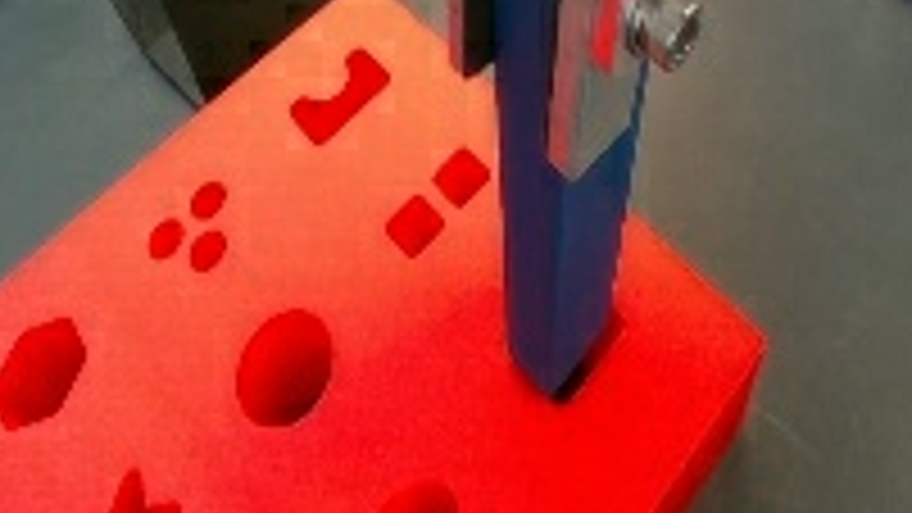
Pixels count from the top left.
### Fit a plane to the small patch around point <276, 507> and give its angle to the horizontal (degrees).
1 degree.

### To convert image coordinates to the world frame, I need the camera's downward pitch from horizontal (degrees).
54 degrees.

